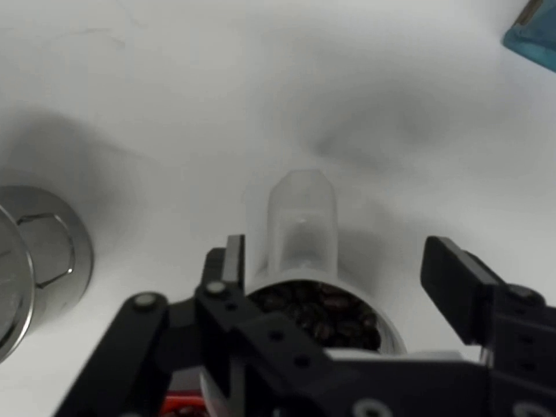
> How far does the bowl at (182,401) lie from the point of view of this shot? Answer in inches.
9.7
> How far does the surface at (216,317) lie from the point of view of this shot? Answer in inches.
4.3
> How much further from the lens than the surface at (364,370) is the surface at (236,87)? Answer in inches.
6.0
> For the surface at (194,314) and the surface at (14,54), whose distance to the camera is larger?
surface at (14,54)
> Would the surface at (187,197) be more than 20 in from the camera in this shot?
nope
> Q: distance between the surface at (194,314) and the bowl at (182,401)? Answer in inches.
6.2
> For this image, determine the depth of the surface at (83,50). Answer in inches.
9.8
